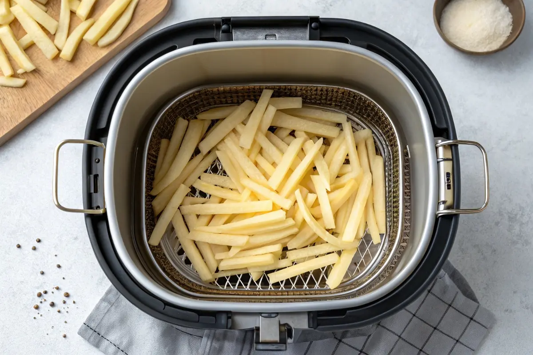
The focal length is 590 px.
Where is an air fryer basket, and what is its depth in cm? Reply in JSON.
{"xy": [307, 282], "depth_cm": 53.1}
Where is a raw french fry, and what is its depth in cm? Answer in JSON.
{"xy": [228, 208], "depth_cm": 51.2}
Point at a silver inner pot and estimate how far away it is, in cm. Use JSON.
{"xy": [266, 69], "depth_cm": 51.7}
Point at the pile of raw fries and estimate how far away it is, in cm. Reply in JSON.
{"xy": [270, 190], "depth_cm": 51.6}
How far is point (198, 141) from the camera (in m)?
0.540
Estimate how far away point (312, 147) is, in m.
0.527
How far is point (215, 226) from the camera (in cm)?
51.4
